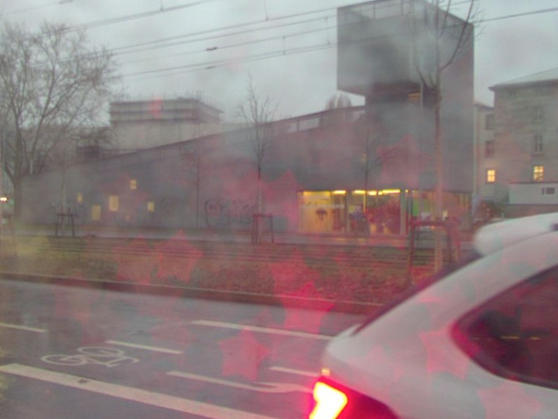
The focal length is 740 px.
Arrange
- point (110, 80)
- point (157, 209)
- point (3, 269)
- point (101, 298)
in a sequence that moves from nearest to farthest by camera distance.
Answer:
point (101, 298)
point (3, 269)
point (157, 209)
point (110, 80)

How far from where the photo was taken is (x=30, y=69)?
1680cm

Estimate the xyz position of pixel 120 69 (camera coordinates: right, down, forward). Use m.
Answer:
(-16.59, -14.19, 75.64)

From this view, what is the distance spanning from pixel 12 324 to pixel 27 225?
49.7 metres

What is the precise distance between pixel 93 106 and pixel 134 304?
69.7m

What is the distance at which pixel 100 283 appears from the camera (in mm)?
12208

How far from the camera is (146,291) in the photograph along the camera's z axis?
11.6 metres

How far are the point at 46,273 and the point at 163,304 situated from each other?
4094 millimetres

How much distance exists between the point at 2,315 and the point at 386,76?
31643mm

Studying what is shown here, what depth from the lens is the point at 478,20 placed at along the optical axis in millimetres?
11526

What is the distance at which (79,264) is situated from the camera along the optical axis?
16218 millimetres

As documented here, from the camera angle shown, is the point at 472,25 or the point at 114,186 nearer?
the point at 472,25

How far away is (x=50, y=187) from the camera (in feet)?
203

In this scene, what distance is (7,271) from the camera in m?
14.2

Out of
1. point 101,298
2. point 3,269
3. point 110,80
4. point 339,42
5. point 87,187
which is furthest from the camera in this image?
point 110,80

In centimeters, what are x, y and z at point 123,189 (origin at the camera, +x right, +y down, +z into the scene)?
(-1214, -152, 5655)

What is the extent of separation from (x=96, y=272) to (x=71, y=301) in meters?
3.40

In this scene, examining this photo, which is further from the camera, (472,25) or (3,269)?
(3,269)

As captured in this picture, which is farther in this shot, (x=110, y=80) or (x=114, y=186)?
(x=110, y=80)

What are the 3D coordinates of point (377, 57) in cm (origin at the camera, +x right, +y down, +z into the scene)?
(558, -862, 4420)

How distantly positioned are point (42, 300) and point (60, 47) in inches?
2787

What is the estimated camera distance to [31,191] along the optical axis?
208 feet

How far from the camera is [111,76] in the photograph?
243 ft
